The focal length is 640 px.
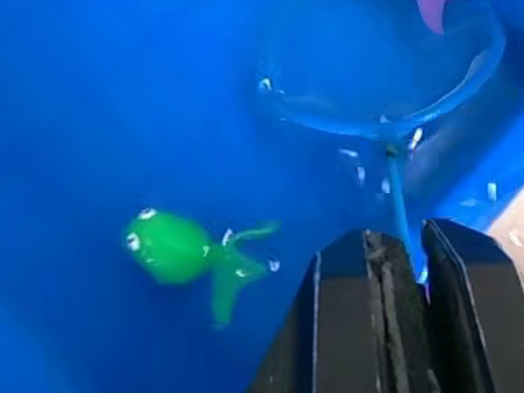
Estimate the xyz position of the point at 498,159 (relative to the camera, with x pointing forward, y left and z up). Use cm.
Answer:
(11.9, -4.6, 0.7)

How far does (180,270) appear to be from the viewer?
17.2 cm

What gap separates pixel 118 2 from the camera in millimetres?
201

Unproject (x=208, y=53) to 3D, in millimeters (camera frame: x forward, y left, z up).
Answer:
(194, 15, 43)

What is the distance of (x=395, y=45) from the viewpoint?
18.4cm

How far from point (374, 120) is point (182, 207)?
0.194ft

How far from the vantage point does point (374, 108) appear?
181 millimetres

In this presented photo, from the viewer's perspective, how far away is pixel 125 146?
19.1 cm

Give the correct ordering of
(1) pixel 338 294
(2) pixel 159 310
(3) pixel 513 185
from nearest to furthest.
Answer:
1. (1) pixel 338 294
2. (3) pixel 513 185
3. (2) pixel 159 310

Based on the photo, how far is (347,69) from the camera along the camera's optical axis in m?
0.185

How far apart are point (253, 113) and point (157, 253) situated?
48 mm

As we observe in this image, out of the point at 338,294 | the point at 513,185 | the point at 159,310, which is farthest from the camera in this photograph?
the point at 159,310

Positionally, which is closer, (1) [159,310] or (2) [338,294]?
(2) [338,294]

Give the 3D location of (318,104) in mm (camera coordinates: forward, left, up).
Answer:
(185, -17, 27)

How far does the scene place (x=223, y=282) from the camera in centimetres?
17.7

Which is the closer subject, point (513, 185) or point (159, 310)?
point (513, 185)

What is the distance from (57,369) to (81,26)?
99 mm

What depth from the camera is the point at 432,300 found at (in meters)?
0.075

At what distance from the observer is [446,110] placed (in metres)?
0.175

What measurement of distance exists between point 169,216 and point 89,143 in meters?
0.035

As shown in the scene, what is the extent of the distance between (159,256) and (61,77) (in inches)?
2.55

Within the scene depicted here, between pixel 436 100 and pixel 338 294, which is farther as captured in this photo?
pixel 436 100
